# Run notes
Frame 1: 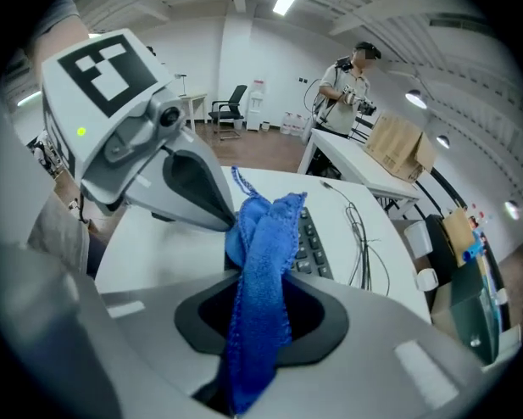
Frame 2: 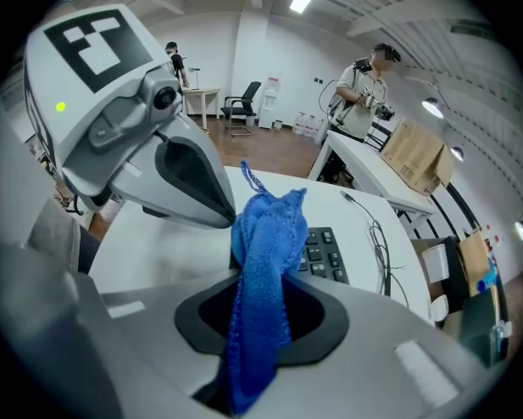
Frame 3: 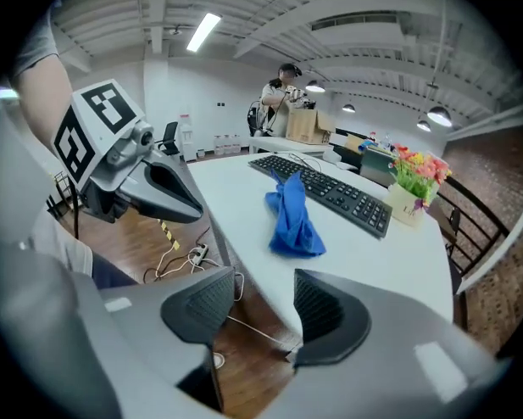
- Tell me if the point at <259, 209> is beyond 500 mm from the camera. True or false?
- false
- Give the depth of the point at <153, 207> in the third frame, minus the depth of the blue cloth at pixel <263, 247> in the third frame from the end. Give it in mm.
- 28 mm
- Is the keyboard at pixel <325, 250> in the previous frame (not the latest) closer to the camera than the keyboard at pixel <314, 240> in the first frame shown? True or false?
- true
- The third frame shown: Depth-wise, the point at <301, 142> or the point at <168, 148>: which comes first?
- the point at <301, 142>
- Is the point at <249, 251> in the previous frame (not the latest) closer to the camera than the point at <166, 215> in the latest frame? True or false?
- true
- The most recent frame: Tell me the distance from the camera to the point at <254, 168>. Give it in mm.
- 427 mm
